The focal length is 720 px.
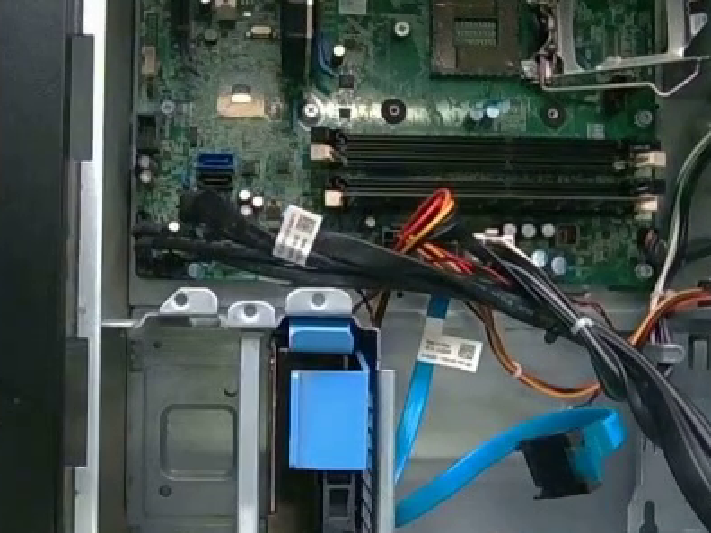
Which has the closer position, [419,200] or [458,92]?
[419,200]

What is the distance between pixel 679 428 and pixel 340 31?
221 millimetres

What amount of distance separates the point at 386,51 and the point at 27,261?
22.3 centimetres

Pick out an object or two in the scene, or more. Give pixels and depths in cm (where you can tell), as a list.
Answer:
- disk (325, 415): 18.6 cm
- blue wire (471, 465)

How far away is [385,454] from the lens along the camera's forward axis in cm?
19.7

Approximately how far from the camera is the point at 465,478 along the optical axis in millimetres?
240

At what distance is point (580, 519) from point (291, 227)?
0.703 ft

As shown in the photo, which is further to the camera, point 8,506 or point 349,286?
point 349,286

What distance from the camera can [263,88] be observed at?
0.332 m

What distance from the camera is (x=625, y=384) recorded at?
0.268m

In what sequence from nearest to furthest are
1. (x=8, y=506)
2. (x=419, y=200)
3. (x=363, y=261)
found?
(x=8, y=506) → (x=363, y=261) → (x=419, y=200)

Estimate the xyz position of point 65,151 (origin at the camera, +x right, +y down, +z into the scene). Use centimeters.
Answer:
(-7.0, -2.8, 16.8)

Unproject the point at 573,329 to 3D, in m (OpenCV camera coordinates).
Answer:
(0.081, 0.024, 0.273)

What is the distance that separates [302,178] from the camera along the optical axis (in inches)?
13.03

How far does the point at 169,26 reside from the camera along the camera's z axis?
1.078 ft

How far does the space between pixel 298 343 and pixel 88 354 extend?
0.053 metres

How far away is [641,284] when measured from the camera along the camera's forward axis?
1.135 feet

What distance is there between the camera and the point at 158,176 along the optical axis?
0.322 m
